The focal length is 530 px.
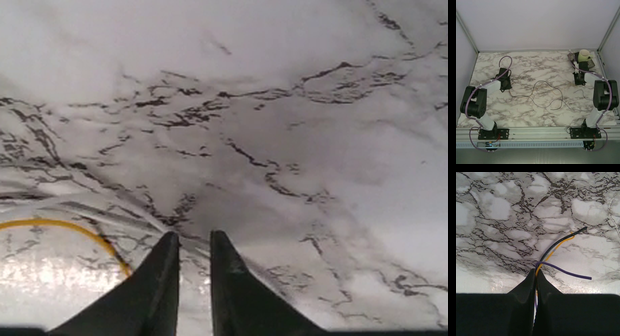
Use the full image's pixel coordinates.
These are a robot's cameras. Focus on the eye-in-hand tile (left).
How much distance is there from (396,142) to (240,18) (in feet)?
0.18

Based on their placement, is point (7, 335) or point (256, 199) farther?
point (256, 199)

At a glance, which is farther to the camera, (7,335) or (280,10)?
(280,10)

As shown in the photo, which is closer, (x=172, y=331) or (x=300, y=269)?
(x=172, y=331)

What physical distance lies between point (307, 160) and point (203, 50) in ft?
0.14

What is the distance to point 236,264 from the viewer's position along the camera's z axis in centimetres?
11.7

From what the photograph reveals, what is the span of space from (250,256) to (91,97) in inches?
2.55

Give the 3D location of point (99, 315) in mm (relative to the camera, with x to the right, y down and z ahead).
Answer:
(-21, 24, 86)

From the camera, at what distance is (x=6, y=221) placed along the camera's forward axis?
14.8 cm

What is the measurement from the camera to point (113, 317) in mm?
85

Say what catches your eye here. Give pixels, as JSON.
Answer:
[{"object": "yellow strand", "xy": [12, 225]}]

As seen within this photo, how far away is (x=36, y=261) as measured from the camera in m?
0.15

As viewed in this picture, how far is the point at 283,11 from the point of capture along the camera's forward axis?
13.3 cm

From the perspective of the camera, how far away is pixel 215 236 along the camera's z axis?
0.466 feet

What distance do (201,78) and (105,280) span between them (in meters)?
0.07

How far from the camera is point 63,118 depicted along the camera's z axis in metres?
0.14

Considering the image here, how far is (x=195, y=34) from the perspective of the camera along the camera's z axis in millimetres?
133

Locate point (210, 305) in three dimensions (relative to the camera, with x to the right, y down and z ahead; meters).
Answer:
(-0.004, 0.043, 0.163)
